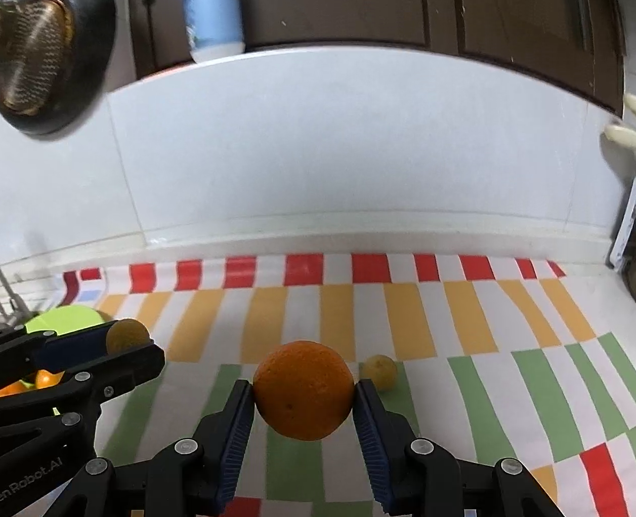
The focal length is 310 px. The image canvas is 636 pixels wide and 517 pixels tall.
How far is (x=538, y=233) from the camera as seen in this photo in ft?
1.15

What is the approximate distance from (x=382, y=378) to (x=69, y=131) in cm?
43.5

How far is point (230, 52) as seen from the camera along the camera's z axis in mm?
269

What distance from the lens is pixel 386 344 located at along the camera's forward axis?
259mm

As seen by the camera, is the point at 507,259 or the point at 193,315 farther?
the point at 507,259

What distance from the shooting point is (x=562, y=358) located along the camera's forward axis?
0.733 feet

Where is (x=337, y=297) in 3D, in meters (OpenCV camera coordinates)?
(0.020, 0.040, 0.318)

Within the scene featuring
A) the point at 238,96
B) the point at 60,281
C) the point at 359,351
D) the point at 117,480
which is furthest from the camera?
the point at 60,281

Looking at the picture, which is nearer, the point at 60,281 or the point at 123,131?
the point at 123,131

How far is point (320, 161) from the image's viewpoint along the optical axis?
1.058 feet

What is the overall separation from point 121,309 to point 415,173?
37.6 cm

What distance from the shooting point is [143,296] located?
338 mm

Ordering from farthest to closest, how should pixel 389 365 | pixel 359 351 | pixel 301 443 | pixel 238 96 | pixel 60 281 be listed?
pixel 60 281 → pixel 238 96 → pixel 359 351 → pixel 389 365 → pixel 301 443

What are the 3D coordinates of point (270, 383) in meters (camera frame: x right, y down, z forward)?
(-0.016, 0.044, 0.102)

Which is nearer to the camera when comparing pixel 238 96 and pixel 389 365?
pixel 389 365

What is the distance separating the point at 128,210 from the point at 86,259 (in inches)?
4.18

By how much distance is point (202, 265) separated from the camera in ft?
1.17

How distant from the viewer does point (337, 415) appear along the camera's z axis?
3.89 inches

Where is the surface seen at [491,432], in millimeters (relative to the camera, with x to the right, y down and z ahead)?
(130, 121, 176)

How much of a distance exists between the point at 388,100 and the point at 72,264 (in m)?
0.46

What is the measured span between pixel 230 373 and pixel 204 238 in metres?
0.18

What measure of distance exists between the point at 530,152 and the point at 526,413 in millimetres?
298

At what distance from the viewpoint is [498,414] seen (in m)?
0.19
